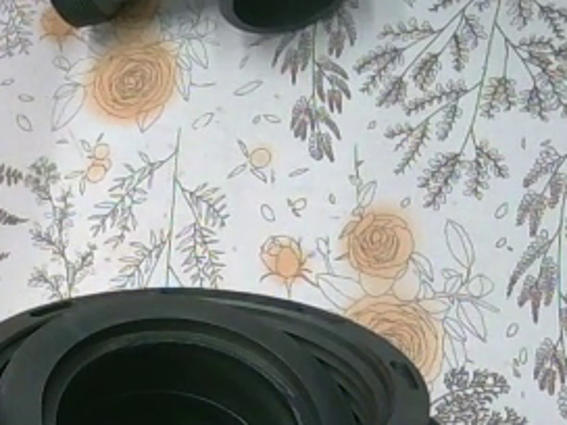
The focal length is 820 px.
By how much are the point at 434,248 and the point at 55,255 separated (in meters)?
0.166

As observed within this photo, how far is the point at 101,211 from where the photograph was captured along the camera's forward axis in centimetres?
36.6

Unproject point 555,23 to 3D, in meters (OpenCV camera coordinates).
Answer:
(0.109, -0.075, 0.355)

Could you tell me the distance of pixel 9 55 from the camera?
408 mm

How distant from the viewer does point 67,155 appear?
38.0cm

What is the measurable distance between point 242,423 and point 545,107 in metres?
0.245

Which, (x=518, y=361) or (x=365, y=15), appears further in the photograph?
(x=365, y=15)

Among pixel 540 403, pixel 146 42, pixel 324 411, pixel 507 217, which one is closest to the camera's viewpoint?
pixel 324 411

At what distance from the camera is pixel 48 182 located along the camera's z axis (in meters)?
0.377

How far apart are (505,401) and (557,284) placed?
1.91 inches

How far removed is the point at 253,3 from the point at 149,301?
24.3 cm

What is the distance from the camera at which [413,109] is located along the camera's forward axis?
13.93 inches

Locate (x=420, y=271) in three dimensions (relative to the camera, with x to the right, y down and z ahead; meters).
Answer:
(0.053, 0.024, 0.329)

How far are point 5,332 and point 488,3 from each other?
0.947 feet

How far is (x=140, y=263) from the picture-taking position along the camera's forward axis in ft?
1.160

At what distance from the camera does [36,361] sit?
0.403 ft

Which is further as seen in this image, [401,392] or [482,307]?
[482,307]

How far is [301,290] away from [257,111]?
8.5 centimetres

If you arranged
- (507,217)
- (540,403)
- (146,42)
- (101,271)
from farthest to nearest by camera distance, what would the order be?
(146,42) → (101,271) → (507,217) → (540,403)

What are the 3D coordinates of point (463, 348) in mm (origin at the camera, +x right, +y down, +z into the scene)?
(68, 52, 315)

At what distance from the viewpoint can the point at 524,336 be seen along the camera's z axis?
0.313 meters

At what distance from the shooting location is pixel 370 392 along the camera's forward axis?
12.4cm

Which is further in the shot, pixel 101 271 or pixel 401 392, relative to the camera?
pixel 101 271
